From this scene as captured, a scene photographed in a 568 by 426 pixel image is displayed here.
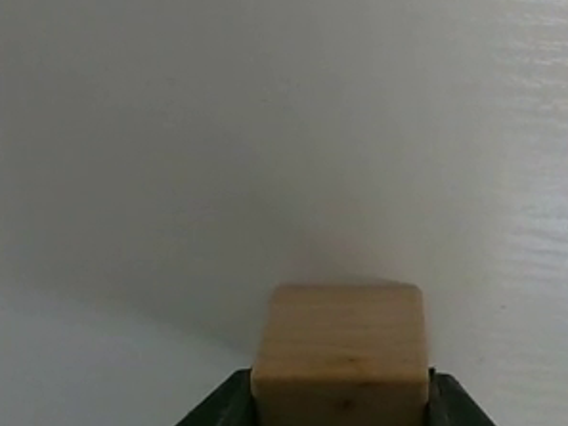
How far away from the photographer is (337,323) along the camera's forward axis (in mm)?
134

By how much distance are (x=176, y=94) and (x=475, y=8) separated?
5.2cm

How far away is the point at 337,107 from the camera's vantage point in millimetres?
130

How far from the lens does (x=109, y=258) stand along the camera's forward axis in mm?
151

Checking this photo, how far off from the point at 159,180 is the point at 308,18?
0.041 m

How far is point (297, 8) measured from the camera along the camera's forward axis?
0.124 metres

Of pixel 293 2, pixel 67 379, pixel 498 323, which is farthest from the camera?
pixel 67 379

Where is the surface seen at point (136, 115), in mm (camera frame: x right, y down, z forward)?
(-25, -17, 136)

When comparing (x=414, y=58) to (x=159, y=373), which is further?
(x=159, y=373)

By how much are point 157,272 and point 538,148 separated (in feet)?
0.250

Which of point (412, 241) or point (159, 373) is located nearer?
point (412, 241)

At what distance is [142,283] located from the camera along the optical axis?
15.3 centimetres

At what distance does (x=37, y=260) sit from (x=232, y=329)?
0.132ft

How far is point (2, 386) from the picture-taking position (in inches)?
6.74

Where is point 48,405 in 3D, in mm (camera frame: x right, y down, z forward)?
(-53, 44, 172)

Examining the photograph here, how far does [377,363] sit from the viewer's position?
123mm

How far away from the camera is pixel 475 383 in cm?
15.4

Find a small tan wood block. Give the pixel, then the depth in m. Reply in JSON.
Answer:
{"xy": [341, 390], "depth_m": 0.121}
